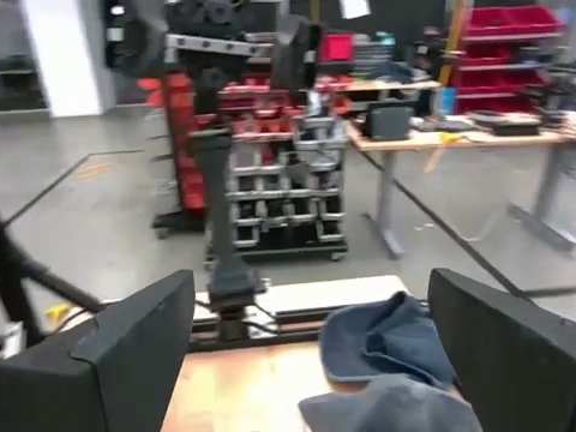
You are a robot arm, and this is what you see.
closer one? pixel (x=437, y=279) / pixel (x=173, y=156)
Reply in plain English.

Pixel (x=437, y=279) and pixel (x=173, y=156) differ in depth, and the closer of them is pixel (x=437, y=279).

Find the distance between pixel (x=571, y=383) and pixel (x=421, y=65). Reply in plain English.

The distance separating pixel (x=571, y=383) and pixel (x=421, y=65) is roughly 17.8 feet.

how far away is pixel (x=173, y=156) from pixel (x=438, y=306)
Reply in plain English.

The vector from pixel (x=438, y=306) to pixel (x=173, y=156) has a length of 9.1 feet.

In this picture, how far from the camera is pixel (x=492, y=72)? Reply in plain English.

Pixel (x=492, y=72) appears at a camera distance of 15.6 feet.

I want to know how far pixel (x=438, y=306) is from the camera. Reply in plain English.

Seen from the camera, pixel (x=438, y=306) lies at a depth of 0.3 feet.

